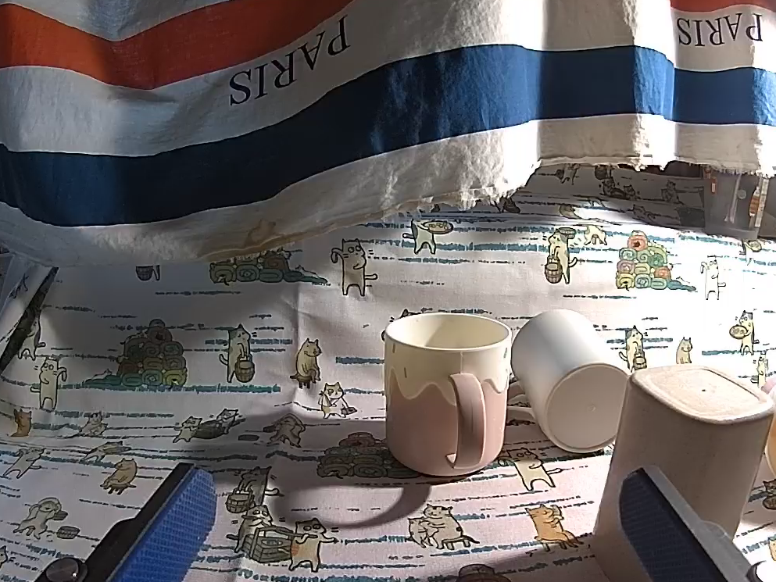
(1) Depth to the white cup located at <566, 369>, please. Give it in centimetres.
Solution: About 30.9 cm.
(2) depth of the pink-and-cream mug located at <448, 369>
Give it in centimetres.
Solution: I'd say 27.2 cm.
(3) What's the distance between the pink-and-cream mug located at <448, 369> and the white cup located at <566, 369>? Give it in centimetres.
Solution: 9.0 cm or so.
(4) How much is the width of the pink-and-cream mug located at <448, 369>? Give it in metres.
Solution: 0.075 m, roughly.
